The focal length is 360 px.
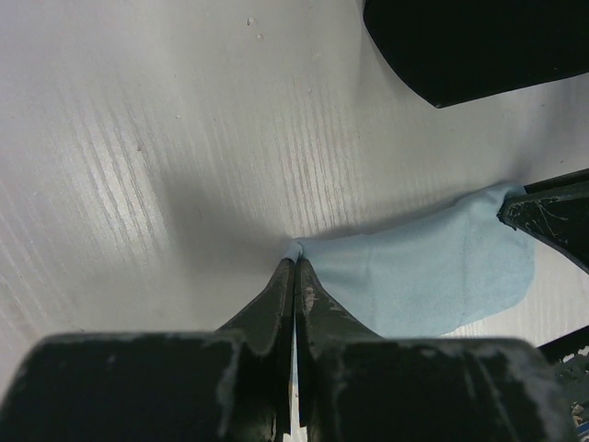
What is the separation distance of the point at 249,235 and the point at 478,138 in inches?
4.33

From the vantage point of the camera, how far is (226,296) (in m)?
0.147

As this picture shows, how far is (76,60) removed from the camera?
0.114 metres

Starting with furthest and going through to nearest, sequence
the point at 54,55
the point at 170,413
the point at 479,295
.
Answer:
1. the point at 479,295
2. the point at 54,55
3. the point at 170,413

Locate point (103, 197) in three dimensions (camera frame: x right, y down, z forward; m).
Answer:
(-0.069, -0.008, 0.126)

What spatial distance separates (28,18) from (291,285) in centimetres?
11.4

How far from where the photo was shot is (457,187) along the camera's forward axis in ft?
0.538

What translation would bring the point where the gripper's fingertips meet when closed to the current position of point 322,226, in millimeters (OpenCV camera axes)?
(12, -17, 2)

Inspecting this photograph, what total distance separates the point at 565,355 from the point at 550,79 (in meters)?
0.177

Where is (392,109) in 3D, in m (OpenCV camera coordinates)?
(0.038, -0.045, 0.146)

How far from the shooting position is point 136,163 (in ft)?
0.413

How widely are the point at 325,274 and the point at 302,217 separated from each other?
0.028m

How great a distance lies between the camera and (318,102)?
0.138 meters

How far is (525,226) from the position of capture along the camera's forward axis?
160 mm

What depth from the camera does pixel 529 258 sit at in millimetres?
183

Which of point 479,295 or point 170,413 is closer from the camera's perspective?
point 170,413

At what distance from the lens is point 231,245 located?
14.2 cm

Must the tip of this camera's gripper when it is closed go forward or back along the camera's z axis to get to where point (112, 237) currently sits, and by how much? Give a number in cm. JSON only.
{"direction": "back", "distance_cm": 1.9}

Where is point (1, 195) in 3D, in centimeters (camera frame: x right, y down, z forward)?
(-9.9, -0.8, 11.7)

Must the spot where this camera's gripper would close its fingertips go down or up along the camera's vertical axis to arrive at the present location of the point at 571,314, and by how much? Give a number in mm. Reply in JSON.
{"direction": "down", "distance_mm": 36}

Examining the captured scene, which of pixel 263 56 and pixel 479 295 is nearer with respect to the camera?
pixel 263 56

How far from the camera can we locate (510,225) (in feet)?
0.550

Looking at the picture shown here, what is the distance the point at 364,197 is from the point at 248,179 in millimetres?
50

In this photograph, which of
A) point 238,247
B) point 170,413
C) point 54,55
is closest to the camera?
point 170,413

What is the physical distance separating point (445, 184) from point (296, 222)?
7.1 centimetres

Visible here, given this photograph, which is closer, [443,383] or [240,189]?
[443,383]

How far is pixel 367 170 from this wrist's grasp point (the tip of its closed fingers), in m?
0.050
